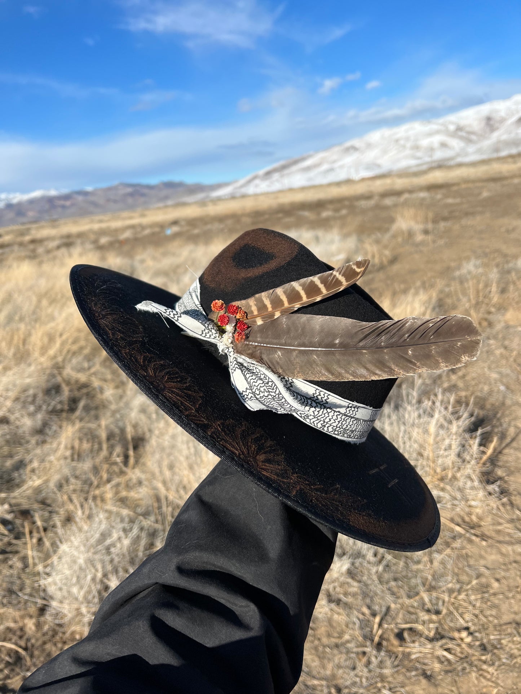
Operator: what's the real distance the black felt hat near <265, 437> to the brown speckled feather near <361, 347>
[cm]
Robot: 10.3 cm
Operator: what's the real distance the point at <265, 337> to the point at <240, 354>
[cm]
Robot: 2.5 cm
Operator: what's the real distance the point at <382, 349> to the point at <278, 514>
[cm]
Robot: 15.7 cm
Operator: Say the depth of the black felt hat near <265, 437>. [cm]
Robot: 34.8 cm
